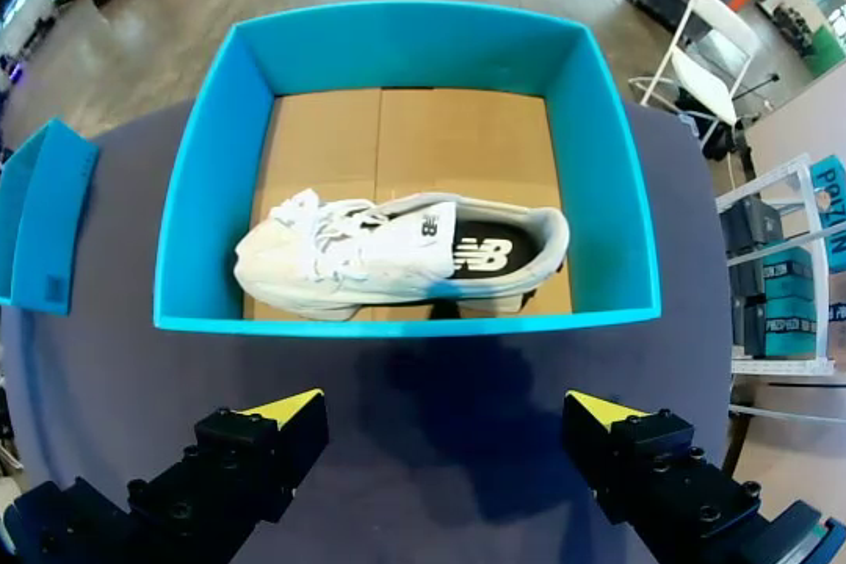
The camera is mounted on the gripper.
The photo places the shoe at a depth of 22.0 cm.
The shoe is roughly 7.8 cm across.
